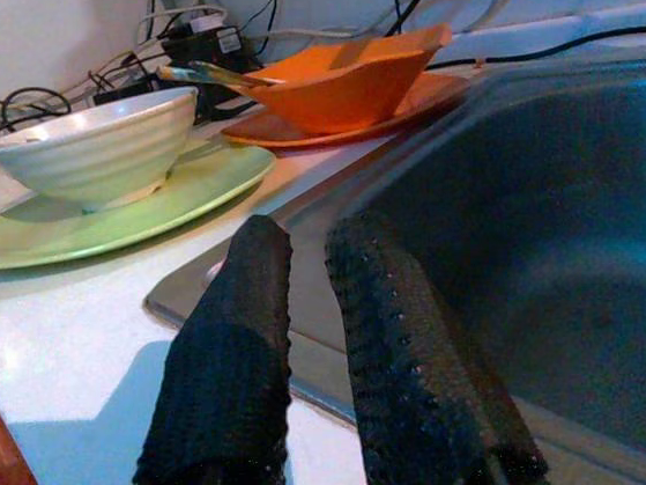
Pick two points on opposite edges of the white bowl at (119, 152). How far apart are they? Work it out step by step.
True size ~ 12.1 cm
Opposite edges: (18, 180), (189, 134)
Size in the image = sqrt((189 - 18)**2 + (180 - 134)**2) = 177 px
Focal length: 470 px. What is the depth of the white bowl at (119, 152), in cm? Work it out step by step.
Depth = focal length * true size / size in the image = 470 * 12.1 / 177 = 32.1 cm
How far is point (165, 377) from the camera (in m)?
0.07
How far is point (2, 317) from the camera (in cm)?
24.2
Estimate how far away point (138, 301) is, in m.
0.22
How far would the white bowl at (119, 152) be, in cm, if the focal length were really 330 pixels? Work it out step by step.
Depth = focal length * true size / size in the image = 330 * 12.1 / 177 = 22.6 cm
